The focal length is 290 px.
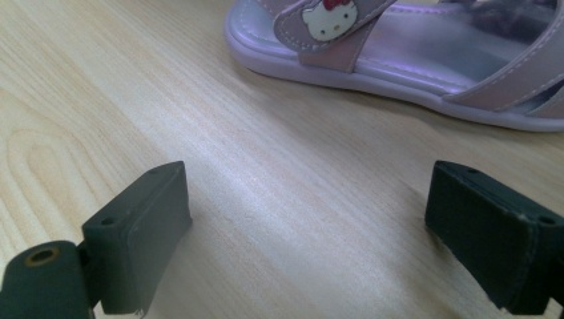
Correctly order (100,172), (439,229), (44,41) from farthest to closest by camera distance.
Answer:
(44,41), (100,172), (439,229)

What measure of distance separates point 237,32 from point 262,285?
10.0cm

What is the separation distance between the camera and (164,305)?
0.089 metres

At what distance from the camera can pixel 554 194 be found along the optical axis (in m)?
0.103

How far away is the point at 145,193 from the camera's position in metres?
0.069

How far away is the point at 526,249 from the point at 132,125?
132mm

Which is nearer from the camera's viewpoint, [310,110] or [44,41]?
[310,110]

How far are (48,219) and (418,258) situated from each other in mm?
129

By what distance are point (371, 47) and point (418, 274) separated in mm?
89

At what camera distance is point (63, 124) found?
0.400 ft

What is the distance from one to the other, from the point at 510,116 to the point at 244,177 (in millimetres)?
104

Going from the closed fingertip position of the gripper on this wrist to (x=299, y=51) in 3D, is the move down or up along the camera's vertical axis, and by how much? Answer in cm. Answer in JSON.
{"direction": "up", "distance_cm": 4.5}

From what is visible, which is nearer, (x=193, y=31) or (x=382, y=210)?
(x=382, y=210)

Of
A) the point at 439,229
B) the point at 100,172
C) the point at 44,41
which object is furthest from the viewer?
the point at 44,41

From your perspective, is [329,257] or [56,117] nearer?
[329,257]

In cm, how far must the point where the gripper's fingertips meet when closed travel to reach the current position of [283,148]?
1.4

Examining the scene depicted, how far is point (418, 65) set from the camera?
0.380ft

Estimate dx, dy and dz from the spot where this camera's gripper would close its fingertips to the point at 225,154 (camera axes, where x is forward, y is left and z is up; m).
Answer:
(0.001, 0.031, 0.008)

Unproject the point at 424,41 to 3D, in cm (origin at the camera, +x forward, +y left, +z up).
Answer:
(12.3, -6.1, 5.0)

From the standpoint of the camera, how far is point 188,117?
122 millimetres

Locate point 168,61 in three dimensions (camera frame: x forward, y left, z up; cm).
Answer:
(13.8, 5.4, 4.7)

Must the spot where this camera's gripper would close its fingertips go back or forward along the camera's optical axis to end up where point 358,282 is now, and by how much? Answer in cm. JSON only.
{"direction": "back", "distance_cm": 2.1}

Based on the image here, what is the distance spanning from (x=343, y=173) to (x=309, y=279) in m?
0.040

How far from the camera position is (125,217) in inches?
2.37

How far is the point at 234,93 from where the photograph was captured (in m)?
0.128

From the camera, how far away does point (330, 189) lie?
0.347 feet

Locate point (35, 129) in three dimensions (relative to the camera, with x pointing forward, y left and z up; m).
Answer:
(0.121, 0.104, 0.012)
